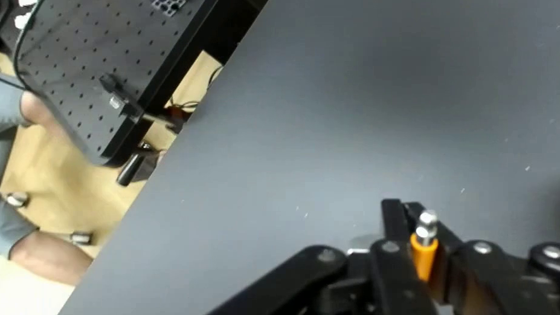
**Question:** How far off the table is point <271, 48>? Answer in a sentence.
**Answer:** Point <271, 48> is 0.0 cm above the table.

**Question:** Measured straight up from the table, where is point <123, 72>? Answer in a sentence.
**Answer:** Point <123, 72> is 1.8 cm above the table.

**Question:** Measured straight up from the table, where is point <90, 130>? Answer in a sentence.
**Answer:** Relative to the table, the height of point <90, 130> is 1.8 cm.

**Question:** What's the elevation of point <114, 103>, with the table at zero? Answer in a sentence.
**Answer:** Measured up from the table, point <114, 103> is at 2.5 cm.

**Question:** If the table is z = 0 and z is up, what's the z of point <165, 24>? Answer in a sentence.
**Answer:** Point <165, 24> is 2.0 cm above the table.

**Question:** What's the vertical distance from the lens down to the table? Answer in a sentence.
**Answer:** The camera is 40.1 cm above the table.

